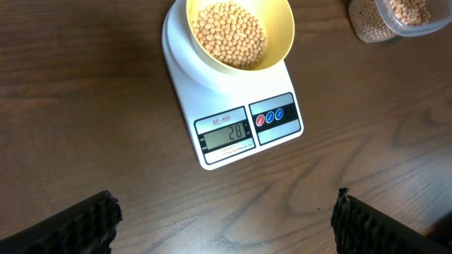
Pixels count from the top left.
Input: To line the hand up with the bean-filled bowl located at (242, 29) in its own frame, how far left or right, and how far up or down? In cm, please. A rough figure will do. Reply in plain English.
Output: Shift 2 cm right and 6 cm up.
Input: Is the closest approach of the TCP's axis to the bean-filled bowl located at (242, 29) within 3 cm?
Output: No
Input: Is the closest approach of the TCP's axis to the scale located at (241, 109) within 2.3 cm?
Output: No
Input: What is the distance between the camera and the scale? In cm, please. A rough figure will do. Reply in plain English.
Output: Looks like 29 cm.
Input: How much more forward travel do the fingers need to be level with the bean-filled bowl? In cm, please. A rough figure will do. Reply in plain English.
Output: The bean-filled bowl is 23 cm ahead.
